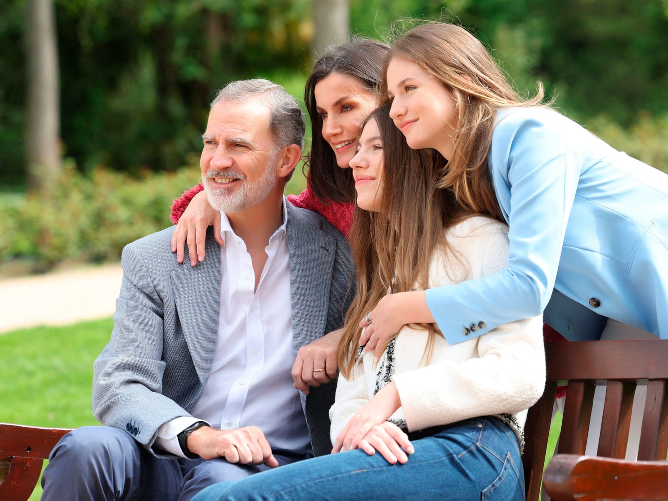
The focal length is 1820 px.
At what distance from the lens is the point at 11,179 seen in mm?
43300

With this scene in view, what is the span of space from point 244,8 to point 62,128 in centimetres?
667

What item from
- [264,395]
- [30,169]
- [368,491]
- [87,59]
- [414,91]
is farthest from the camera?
[87,59]

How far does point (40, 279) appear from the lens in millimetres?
20445

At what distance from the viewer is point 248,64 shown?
145 ft

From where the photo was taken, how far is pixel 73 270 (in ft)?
71.5

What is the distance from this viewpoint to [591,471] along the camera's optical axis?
11.4 feet

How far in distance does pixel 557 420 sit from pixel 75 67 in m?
37.1

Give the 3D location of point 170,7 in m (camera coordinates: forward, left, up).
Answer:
(40.48, 3.65, 5.40)

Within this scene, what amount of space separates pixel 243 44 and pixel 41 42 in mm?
14198

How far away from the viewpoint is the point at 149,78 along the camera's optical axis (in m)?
40.8

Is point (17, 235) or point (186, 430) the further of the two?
point (17, 235)

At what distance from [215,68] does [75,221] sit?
22.4 m

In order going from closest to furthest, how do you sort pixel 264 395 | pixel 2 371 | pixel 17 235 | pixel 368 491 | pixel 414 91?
1. pixel 368 491
2. pixel 414 91
3. pixel 264 395
4. pixel 2 371
5. pixel 17 235

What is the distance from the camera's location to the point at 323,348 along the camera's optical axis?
5488mm

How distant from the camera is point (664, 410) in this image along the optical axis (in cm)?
464

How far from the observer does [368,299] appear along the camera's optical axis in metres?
5.22

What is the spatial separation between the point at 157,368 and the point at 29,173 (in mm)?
24987

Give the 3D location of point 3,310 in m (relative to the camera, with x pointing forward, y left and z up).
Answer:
(17.37, 3.14, -0.57)

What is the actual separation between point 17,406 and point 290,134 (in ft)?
17.8

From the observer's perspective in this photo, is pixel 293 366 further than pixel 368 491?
Yes

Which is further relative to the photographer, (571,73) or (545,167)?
(571,73)

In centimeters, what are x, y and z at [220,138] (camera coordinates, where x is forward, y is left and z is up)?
(603, 38, 37)
